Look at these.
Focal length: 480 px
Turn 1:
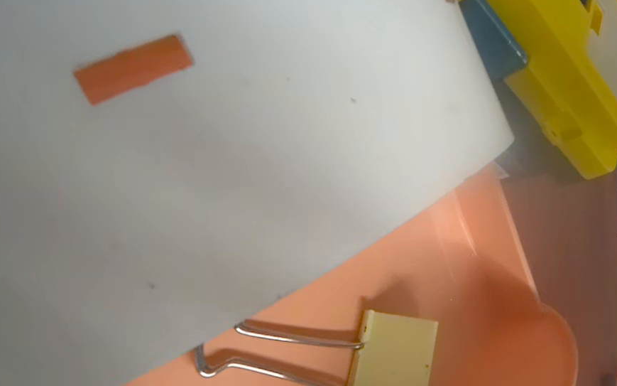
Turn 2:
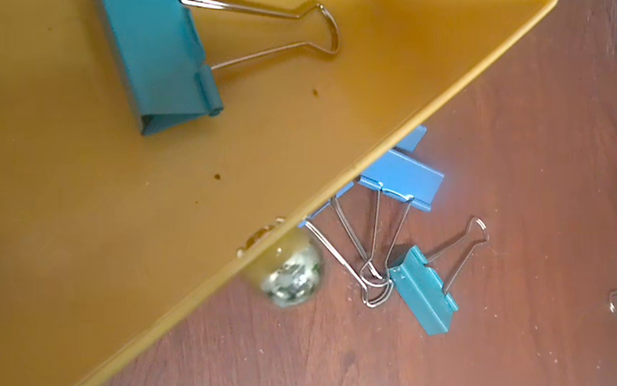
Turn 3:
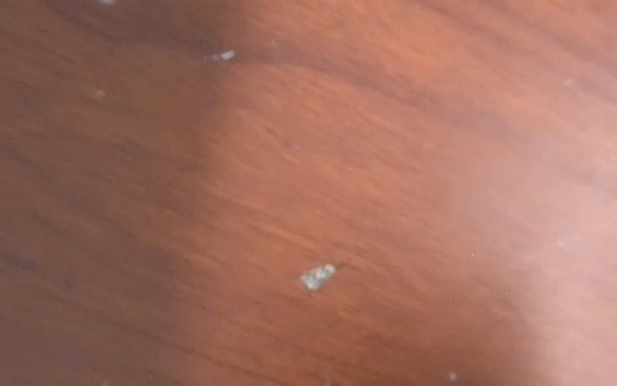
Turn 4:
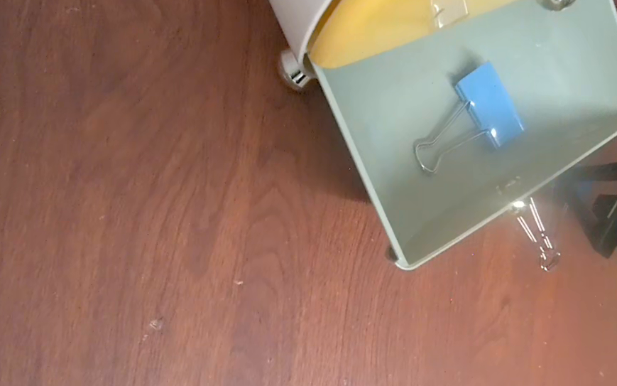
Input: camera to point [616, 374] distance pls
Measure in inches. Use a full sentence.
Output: Point [616, 374] lies at roughly 14.5 inches from the camera.
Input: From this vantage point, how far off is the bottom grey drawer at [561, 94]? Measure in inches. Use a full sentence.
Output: From where the picture was taken, the bottom grey drawer at [561, 94] is about 12.5 inches away.
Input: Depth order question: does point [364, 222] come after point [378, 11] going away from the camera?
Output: Yes.
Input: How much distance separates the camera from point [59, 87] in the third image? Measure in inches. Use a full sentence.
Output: The z-distance from the camera to point [59, 87] in the third image is 3.7 inches.
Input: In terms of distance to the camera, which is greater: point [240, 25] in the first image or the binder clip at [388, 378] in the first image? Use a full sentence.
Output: Of point [240, 25] in the first image and the binder clip at [388, 378] in the first image, the one sitting further away is the binder clip at [388, 378] in the first image.
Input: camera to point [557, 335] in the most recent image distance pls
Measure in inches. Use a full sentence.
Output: The range from the camera to point [557, 335] in the most recent image is 13.9 inches.
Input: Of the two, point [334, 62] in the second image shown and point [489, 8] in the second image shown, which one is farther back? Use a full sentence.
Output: Checking point [334, 62] in the second image shown against point [489, 8] in the second image shown, the farther from the camera turns out to be point [334, 62] in the second image shown.
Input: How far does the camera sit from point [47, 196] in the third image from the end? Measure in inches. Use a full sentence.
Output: Measured from the camera, point [47, 196] in the third image from the end is 6.7 inches away.
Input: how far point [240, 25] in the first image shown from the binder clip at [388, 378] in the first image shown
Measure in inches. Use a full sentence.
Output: Point [240, 25] in the first image shown and the binder clip at [388, 378] in the first image shown are 5.4 inches apart.
